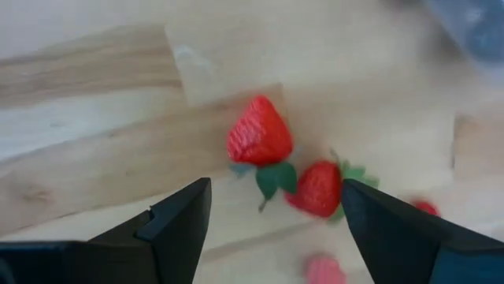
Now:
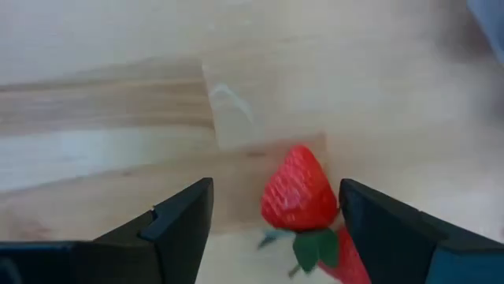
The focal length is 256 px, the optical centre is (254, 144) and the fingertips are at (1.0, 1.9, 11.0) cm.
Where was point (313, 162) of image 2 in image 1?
[272, 110]
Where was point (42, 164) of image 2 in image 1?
[35, 132]
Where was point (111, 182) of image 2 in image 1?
[98, 144]
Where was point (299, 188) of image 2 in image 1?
[259, 131]
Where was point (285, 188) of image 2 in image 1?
[248, 132]
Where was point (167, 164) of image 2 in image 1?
[144, 123]
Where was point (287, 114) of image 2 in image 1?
[245, 68]
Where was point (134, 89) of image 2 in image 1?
[107, 57]
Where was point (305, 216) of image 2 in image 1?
[263, 151]
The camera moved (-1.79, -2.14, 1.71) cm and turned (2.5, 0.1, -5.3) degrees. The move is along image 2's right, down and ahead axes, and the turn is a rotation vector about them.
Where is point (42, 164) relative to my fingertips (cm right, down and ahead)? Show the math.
Match in image 1: (35, 132)
Lens distortion: small
Without the rotation = (35, 132) rotated by (-2.5, -0.1, 5.3) degrees = (36, 123)
Parallax in y = 123 - 164 = -41 px
Pixels from centre = 123 - 144 = -21 px
Depth = (focal length * move down - pixels from centre * move ahead) / parallax = (256 * (-2.14) - (-21) * 1.71) / (-41) = (-547.84 - (-35.91)) / (-41) = -511.93 / (-41) = 12.5 cm
Right of the camera ≈ -10.5 cm
Down from the camera ≈ 1.0 cm
Offset = (right, down, depth) - fingertips = (-10.5, 1.0, 12.5) - (1.0, 1.9, 11.0) = (-11.5, -0.9, 1.5) cm
Would the fingertips close on that exact spot? no
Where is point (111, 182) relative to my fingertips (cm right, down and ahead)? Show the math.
Match in image 1: (98, 144)
Lens distortion: small
Without the rotation = (98, 144) rotated by (-2.5, -0.1, 5.3) degrees = (98, 141)
Parallax in y = 141 - 182 = -41 px
Pixels from centre = 141 - 144 = -3 px
Depth = (focal length * move down - pixels from centre * move ahead) / parallax = (256 * (-2.14) - (-3) * 1.71) / (-41) = (-547.84 - (-5.13)) / (-41) = -542.71 / (-41) = 13.2 cm
Right of the camera = (x - centre x) * depth / focal length = (111 - 254) * 13.2 / 256 = -7.4 cm
Down from the camera = (y - centre y) * depth / focal length = (182 - 144) * 13.2 / 256 = 2.0 cm
Offset = (right, down, depth) - fingertips = (-7.4, 2.0, 13.2) - (1.0, 1.9, 11.0) = (-8.4, 0.1, 2.2) cm
Would the fingertips close on that exact spot? no
